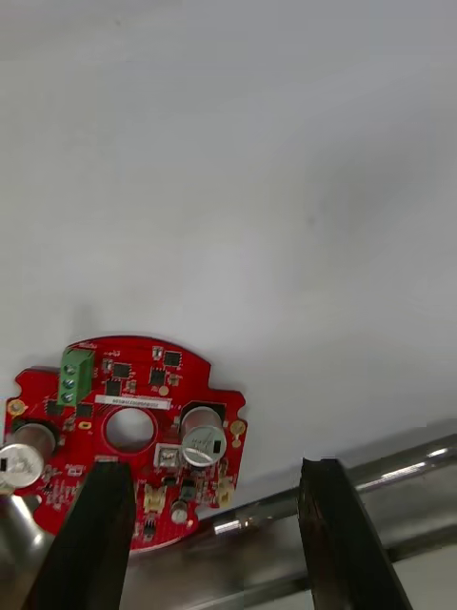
Give me a length estimate for the green terminal block. Tell me briefly. -> Around 0.8 inches, longest side.
Give me the range from the camera to the red circuit board. Tell me briefly. -> 5.5 inches from the camera.
